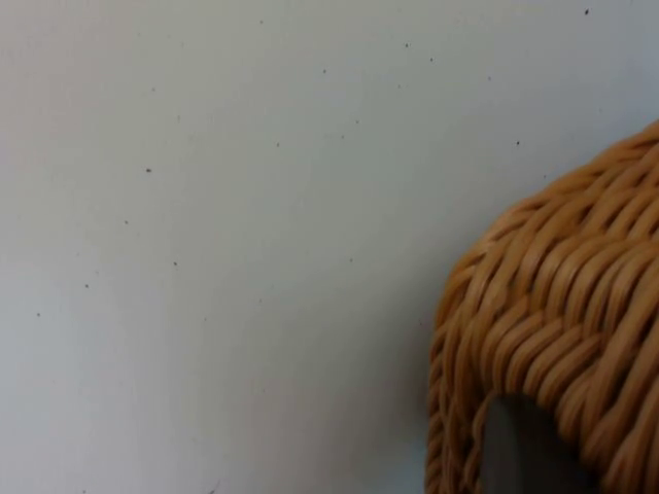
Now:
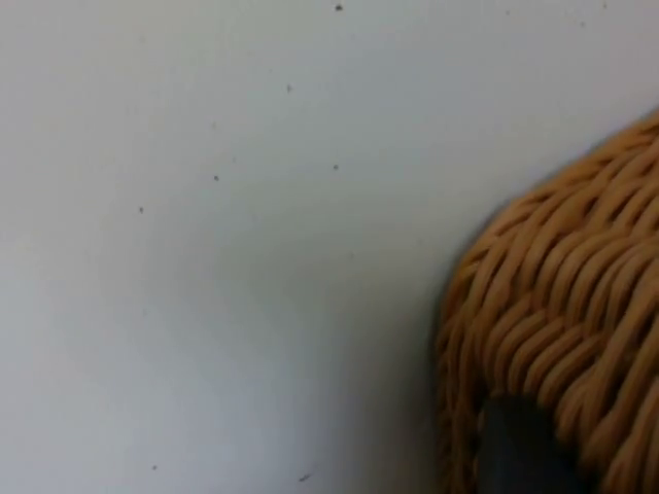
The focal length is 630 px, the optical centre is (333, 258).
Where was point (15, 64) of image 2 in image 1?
out of view
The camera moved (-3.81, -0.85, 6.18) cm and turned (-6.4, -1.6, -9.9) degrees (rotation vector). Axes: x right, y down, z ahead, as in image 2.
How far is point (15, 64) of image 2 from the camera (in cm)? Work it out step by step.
Match in image 1: out of view, so can't triangulate
Estimated depth ≈ 7.8 cm
